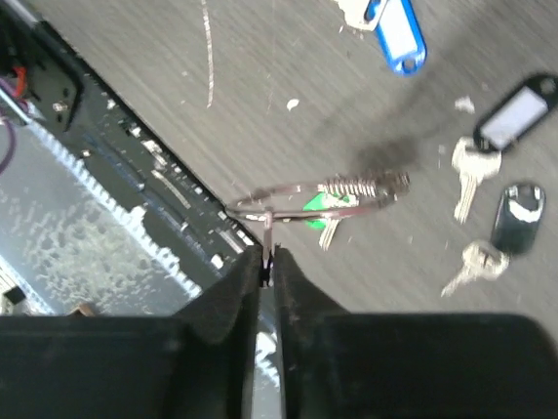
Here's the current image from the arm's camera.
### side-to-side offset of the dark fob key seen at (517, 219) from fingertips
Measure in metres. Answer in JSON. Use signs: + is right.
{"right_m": 0.147}

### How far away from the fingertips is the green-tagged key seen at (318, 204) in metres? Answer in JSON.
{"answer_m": 0.144}

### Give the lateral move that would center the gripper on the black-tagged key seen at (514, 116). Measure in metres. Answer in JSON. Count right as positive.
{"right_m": 0.129}

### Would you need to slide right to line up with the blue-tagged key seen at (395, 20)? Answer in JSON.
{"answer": true}

